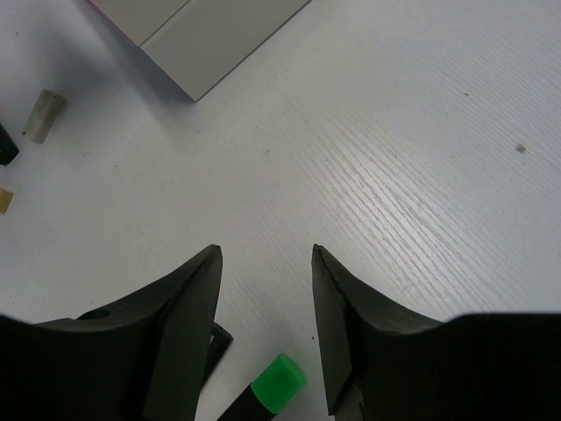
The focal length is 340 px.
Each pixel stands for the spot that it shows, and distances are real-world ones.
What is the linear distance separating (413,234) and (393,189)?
0.121 feet

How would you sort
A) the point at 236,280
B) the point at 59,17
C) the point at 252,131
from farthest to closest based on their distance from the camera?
the point at 59,17
the point at 252,131
the point at 236,280

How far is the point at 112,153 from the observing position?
1.086ft

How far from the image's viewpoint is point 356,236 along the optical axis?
0.844 ft

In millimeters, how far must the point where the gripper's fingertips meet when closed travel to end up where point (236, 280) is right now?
134

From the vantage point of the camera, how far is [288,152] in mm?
284

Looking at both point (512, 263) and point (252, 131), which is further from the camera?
point (252, 131)

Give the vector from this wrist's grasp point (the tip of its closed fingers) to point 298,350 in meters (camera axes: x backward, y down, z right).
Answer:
(-0.104, 0.083, 0.019)

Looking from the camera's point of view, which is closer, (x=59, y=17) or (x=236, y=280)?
(x=236, y=280)

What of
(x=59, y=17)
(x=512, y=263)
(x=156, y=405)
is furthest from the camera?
(x=59, y=17)

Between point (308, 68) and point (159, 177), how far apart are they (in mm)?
163

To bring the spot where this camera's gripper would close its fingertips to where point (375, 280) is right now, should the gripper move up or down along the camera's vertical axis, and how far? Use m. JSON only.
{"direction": "down", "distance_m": 0.030}

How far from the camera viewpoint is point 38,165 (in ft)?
1.16

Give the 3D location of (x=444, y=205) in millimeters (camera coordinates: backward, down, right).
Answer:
(-245, -7, 118)

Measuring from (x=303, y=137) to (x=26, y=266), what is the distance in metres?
0.30

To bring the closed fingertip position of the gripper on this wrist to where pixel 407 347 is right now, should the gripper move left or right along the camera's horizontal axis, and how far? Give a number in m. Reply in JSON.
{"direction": "right", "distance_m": 0.023}

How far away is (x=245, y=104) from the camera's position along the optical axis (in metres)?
0.30

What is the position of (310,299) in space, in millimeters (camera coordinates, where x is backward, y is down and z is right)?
(-257, 63, 22)

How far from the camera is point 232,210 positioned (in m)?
0.29

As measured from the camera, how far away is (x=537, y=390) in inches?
1.18

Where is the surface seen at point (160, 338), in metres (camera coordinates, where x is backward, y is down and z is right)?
(-0.075, 0.027, -0.027)

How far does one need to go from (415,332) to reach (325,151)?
0.798 feet

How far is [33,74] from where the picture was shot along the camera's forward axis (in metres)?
0.38

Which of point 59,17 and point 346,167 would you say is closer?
point 346,167

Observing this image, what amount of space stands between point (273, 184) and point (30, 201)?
25.9cm

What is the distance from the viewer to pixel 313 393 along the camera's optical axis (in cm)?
24.5

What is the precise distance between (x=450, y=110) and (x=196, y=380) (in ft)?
0.82
